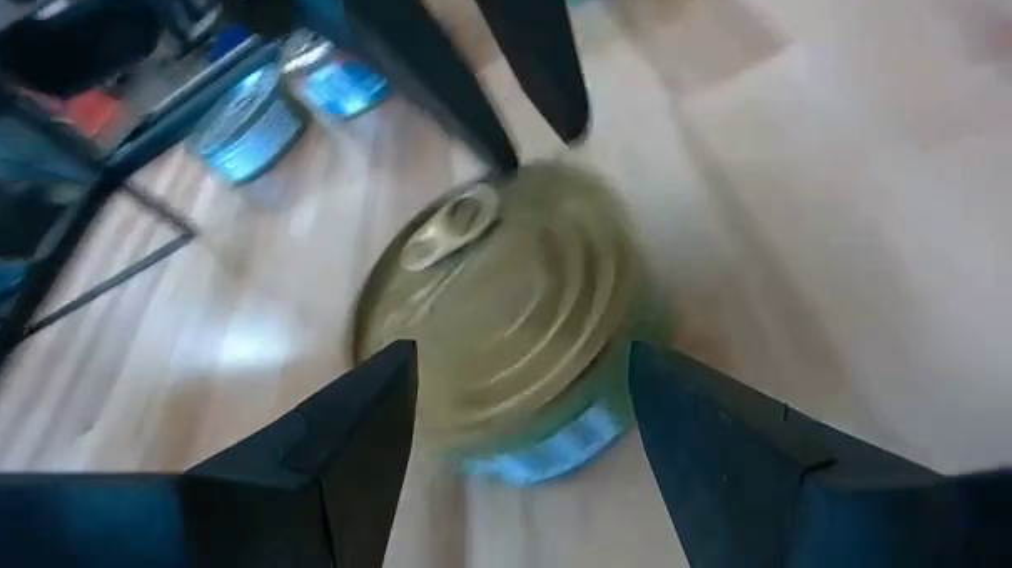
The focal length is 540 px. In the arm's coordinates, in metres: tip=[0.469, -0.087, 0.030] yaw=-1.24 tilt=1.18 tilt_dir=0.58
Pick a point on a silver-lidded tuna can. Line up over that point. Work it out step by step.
Silver-lidded tuna can: pixel (253, 126)
Going straight down, the gripper lands at: (557, 394)
Error right in the picture ≈ -0.183 m
Error up in the picture ≈ 0.241 m
Picture right, in the arm's axes = (cos(yaw), sin(yaw)) = (cos(-1.24), sin(-1.24)) = (0.325, -0.946)
Picture up, in the arm's axes = (-sin(yaw), cos(yaw)) = (0.946, 0.325)
Move = error right × picture right + error up × picture up = -0.183 × (0.325, -0.946) + 0.241 × (0.946, 0.325) = (0.169, 0.251) m
New position = tip + move = (0.469, -0.087) + (0.169, 0.251) = (0.638, 0.164) m
Distance to move = √(0.169² + 0.251²) = 0.303 m
Lined up to begin with (within 0.02 m)? 0.303 ≥ 0.02, so no
